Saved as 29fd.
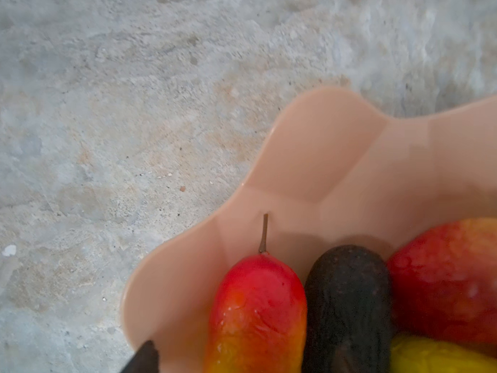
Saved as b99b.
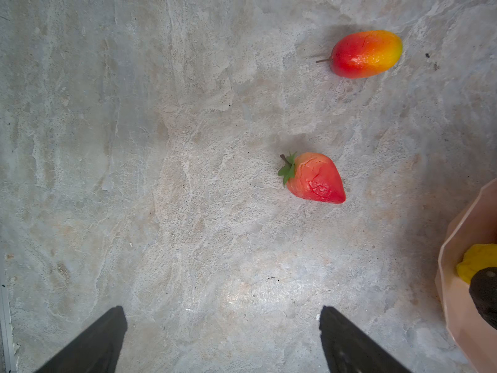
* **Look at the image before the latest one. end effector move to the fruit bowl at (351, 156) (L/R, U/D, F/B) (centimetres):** 4.5 to the right, 5.8 up and 5.0 forward
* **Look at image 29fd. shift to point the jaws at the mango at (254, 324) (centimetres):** 0.0 to the left and 0.9 up
